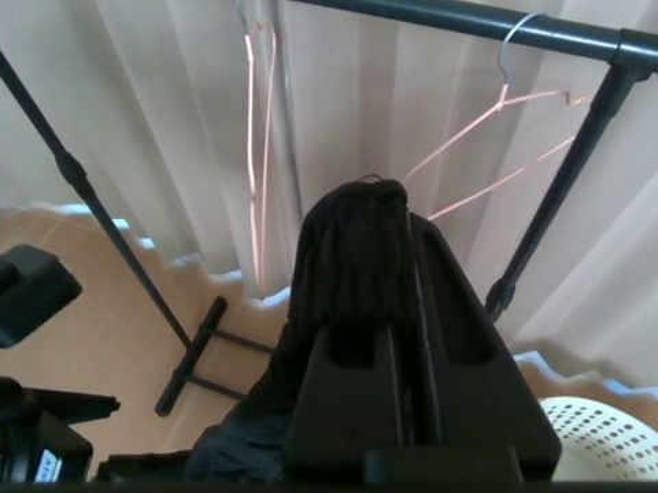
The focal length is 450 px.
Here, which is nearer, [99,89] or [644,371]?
[99,89]

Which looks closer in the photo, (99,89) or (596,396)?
(99,89)

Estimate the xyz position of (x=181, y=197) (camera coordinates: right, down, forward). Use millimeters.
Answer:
(-406, -136, 1269)

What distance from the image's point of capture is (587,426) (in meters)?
1.118

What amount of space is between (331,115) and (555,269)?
63.0 cm

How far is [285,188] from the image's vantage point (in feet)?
3.307

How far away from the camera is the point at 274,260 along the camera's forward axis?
4.511 ft

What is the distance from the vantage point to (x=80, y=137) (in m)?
1.233

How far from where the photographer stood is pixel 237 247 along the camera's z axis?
133.6 centimetres

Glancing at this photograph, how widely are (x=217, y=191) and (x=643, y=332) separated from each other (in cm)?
118.8

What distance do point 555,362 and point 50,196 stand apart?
6.046ft

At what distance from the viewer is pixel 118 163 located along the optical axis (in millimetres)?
1281

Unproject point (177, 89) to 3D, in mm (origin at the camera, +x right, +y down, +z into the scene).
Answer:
(-307, -322, 930)

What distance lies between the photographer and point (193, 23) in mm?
791

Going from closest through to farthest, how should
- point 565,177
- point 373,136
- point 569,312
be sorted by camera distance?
1. point 565,177
2. point 373,136
3. point 569,312

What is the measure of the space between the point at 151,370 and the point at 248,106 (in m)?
0.981

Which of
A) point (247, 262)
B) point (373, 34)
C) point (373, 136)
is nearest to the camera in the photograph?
point (373, 34)

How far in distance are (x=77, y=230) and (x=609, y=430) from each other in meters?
1.944

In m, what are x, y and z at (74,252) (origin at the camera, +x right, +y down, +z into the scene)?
(-0.971, 0.023, 1.768)

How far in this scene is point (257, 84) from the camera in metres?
0.827

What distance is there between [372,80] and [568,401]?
899mm

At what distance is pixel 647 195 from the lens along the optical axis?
766mm

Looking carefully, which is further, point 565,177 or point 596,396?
point 596,396
